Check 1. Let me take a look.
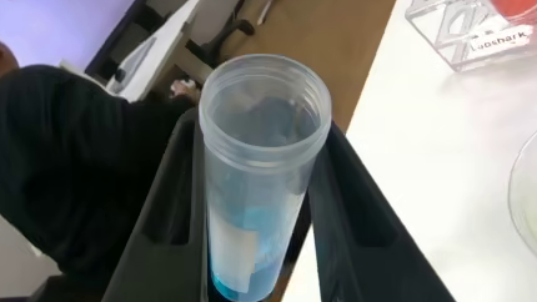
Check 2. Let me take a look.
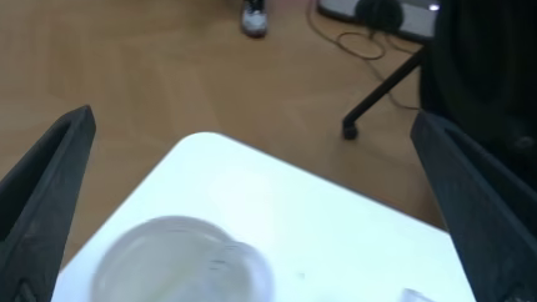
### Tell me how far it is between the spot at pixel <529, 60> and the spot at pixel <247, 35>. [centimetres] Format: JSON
{"result_cm": 130.8}

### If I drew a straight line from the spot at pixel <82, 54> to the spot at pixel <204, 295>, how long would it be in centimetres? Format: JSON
{"result_cm": 162.8}

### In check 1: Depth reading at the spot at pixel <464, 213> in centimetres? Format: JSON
{"result_cm": 27.6}

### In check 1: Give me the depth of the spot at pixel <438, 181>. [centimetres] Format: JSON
{"result_cm": 30.3}

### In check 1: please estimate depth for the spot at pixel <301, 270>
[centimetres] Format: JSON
{"result_cm": 35.1}

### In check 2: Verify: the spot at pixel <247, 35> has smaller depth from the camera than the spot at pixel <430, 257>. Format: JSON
{"result": false}

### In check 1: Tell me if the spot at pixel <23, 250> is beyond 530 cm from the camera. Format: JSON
{"result": false}

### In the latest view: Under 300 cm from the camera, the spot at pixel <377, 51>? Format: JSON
{"result": true}

